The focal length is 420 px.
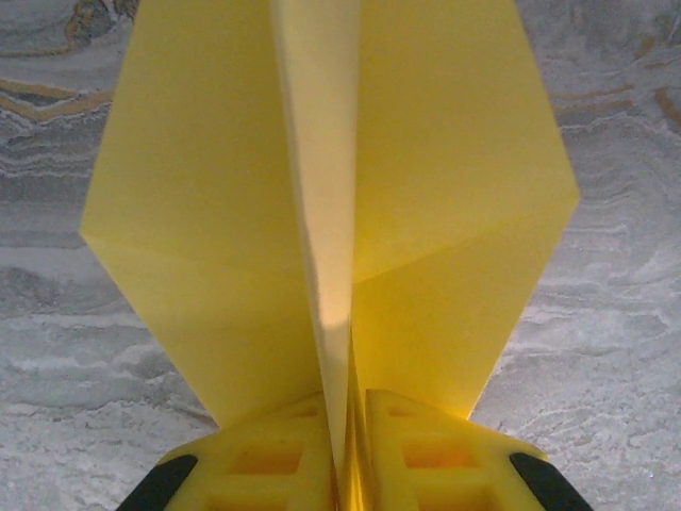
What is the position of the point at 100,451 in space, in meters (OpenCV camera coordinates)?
(-0.059, 0.047, 0.100)

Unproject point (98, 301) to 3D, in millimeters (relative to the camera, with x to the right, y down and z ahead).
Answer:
(-55, 10, 91)

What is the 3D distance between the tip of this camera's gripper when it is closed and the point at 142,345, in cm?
5.0

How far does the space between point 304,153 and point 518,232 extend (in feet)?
0.12

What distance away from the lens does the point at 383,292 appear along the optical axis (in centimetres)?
7.2

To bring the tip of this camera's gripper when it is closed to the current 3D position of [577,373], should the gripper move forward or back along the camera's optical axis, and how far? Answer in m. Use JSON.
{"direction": "forward", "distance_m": 0.020}

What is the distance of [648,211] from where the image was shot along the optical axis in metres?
0.10

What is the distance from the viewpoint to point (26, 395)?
3.71 inches

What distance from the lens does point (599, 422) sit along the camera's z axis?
0.386 ft

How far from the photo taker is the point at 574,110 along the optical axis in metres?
0.10

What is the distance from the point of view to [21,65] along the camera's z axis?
0.08 meters

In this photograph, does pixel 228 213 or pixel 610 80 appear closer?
pixel 228 213

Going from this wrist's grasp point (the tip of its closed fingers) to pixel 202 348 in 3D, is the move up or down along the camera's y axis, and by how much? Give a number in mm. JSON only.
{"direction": "up", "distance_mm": 18}

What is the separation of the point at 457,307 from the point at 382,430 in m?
0.03

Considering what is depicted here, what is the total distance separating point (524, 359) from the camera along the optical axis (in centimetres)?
10.9

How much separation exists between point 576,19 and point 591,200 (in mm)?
41

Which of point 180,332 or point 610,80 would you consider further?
point 610,80

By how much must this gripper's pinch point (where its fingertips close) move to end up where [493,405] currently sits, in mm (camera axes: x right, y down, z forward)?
(38, 5, 19)

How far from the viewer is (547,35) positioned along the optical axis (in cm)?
9.1

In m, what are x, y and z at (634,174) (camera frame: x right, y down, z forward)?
(0.071, -0.020, 0.101)

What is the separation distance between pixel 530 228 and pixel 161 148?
60 mm

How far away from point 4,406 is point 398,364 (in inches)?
3.54

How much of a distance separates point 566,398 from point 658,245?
0.05 meters

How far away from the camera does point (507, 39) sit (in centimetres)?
7.0
